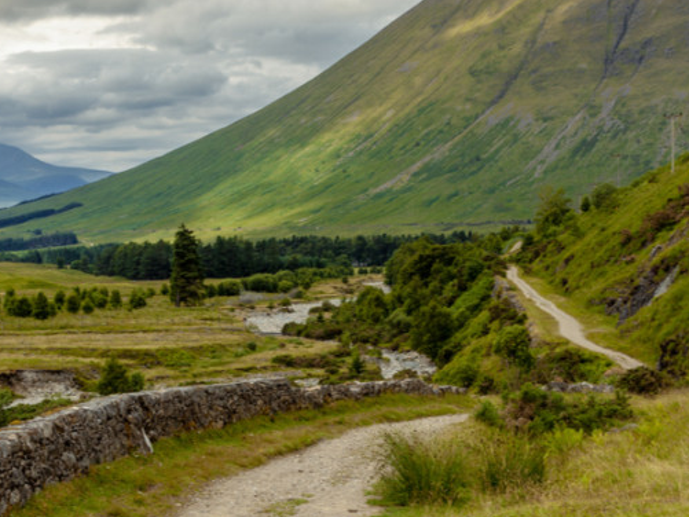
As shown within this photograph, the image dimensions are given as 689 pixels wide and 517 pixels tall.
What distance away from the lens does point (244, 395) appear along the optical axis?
32448 millimetres

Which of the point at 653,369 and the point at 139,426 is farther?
the point at 653,369

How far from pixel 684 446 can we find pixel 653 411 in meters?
6.96

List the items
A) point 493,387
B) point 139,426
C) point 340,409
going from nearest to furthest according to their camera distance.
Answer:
1. point 139,426
2. point 340,409
3. point 493,387

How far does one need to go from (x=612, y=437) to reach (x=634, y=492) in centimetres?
836

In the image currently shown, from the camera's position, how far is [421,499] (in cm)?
1910

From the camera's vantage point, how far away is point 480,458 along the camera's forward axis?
19.3 metres

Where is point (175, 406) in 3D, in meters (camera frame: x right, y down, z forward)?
(-5.51, 4.81, 26.65)

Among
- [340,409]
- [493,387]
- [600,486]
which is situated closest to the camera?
[600,486]

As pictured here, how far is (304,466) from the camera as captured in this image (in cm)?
2636

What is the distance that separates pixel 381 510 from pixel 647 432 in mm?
7285

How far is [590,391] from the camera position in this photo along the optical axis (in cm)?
3698

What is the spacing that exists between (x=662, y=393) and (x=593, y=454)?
16.5 metres

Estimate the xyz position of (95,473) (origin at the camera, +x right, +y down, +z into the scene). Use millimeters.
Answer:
(-6076, 5252, 20021)

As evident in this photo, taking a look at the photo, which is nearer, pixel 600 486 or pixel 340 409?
pixel 600 486

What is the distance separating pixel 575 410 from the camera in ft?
84.7

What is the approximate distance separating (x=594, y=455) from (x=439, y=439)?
5.75 m

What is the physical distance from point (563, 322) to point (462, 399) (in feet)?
57.1

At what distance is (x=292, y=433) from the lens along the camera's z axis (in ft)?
106

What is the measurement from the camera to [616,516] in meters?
12.9

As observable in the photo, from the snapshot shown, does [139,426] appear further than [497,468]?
Yes

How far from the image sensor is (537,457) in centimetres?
1904

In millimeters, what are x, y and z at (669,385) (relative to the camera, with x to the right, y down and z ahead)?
(15085, 5910, 38007)
